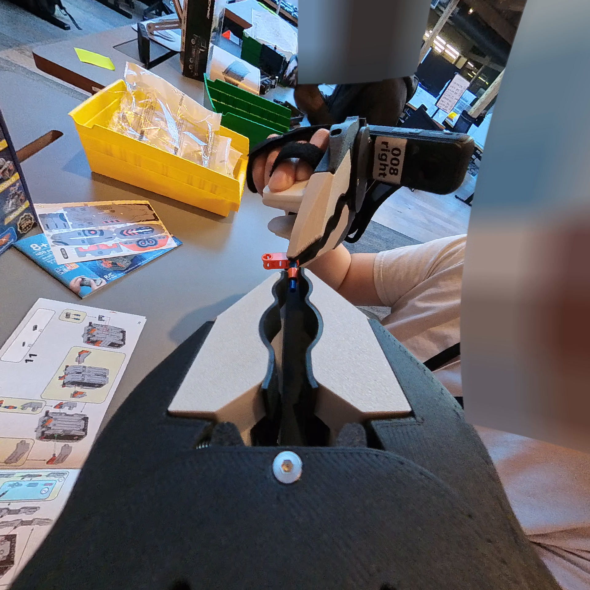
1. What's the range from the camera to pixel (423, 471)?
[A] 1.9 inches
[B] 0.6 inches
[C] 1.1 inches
[A] 1.9 inches
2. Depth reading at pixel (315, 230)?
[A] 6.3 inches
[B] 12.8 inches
[A] 6.3 inches
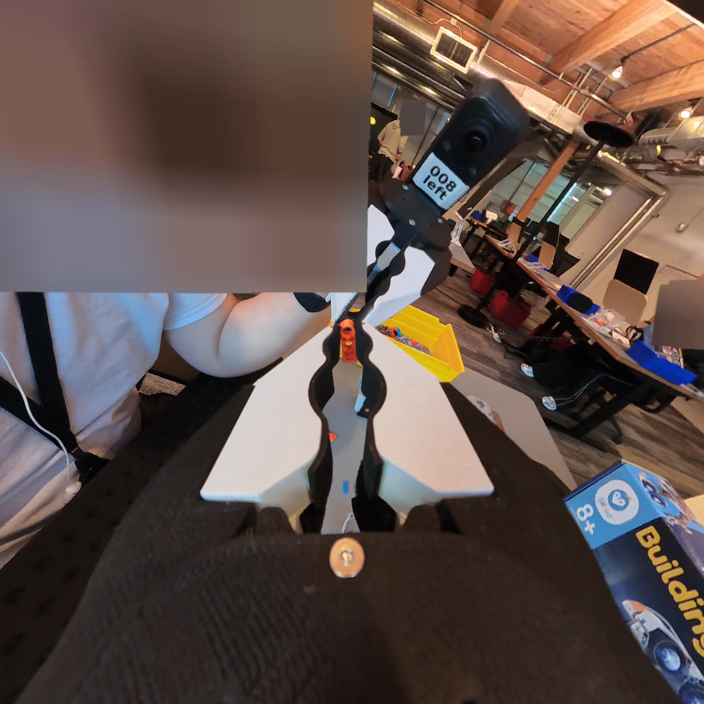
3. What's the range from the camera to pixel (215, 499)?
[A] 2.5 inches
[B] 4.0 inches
[A] 2.5 inches
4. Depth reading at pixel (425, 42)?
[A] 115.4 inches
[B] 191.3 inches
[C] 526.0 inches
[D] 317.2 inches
[B] 191.3 inches
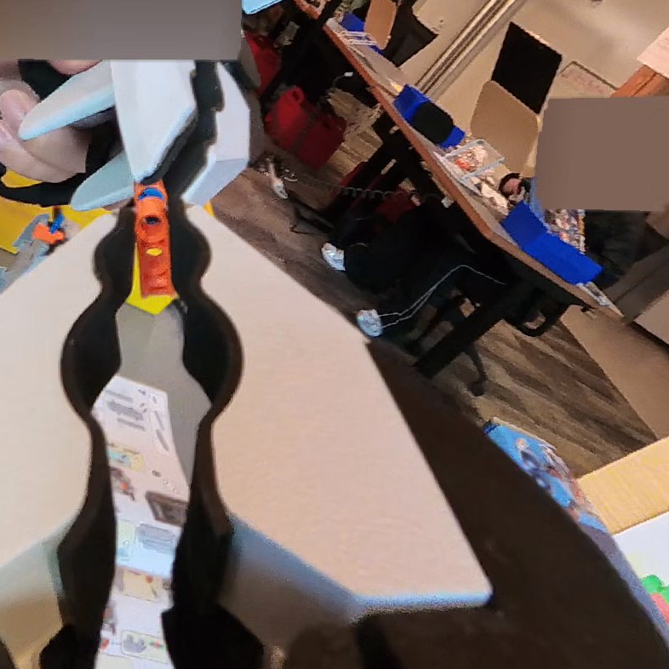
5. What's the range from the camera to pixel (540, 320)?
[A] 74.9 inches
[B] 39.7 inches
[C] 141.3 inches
[C] 141.3 inches
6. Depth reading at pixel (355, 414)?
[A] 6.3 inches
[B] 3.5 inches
[B] 3.5 inches
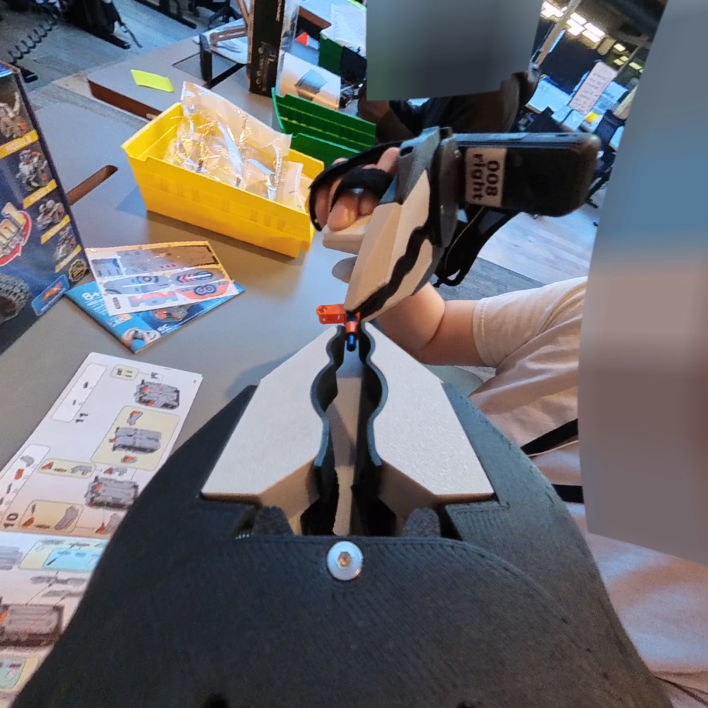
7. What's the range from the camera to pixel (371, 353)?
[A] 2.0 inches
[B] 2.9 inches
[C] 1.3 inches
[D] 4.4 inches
[D] 4.4 inches
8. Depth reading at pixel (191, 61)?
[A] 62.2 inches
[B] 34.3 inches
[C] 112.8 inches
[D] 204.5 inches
[B] 34.3 inches
